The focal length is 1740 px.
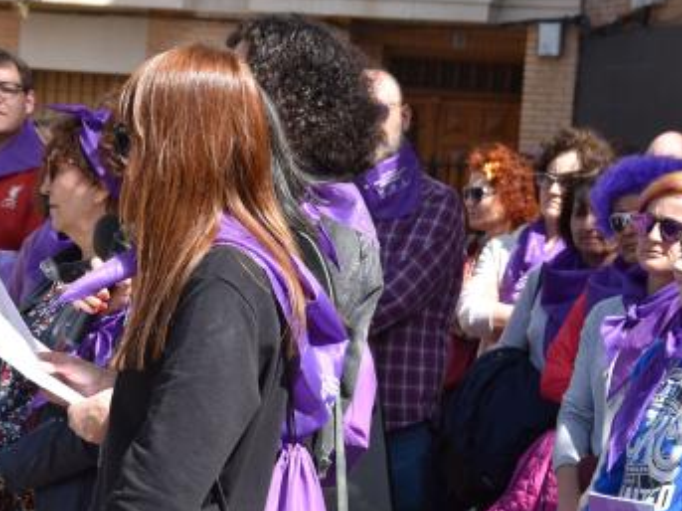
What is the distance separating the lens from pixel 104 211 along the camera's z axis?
4.37 meters

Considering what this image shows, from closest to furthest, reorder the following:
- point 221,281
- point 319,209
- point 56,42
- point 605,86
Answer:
1. point 221,281
2. point 319,209
3. point 605,86
4. point 56,42

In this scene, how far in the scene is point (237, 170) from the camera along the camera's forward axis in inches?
118

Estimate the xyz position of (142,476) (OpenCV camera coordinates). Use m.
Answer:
(-0.32, 0.36, 2.80)

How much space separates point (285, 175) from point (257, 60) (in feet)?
2.88

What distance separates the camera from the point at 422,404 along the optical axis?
580cm

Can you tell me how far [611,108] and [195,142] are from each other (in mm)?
13419

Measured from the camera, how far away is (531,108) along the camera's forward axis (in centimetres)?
1771

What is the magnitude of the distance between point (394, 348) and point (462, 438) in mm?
371

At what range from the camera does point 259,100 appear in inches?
120

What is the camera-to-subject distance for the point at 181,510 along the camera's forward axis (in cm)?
281

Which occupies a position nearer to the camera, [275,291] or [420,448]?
[275,291]

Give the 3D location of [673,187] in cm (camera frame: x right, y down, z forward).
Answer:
(90, -18, 476)

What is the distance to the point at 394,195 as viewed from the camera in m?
5.73

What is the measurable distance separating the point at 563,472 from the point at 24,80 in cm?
252

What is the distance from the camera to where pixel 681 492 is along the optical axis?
3979 mm

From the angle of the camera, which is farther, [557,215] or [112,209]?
[557,215]

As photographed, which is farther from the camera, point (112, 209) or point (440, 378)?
point (440, 378)

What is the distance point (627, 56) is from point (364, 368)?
39.6ft

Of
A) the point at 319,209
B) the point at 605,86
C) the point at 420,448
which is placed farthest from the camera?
the point at 605,86

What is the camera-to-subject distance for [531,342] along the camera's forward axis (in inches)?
229

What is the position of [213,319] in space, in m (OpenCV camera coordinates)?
(-0.21, 0.10, 2.84)

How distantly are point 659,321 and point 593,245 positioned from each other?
1215 mm
